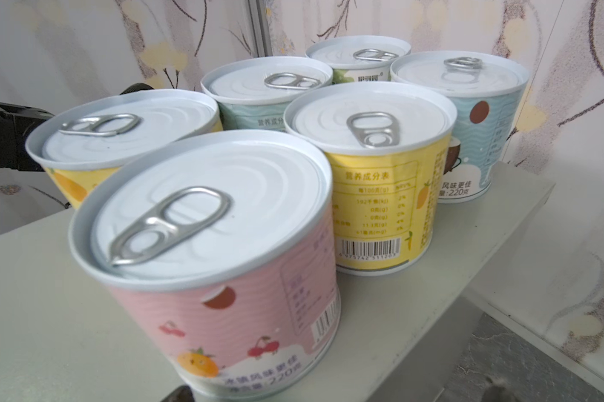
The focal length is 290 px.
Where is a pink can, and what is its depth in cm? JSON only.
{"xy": [201, 234], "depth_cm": 7.8}
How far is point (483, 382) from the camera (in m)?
0.447
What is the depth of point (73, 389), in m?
0.111
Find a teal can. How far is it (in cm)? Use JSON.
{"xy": [479, 80], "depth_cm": 15.9}
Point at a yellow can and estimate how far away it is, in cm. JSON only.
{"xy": [380, 127], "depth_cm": 11.7}
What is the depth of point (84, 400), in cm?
10.8
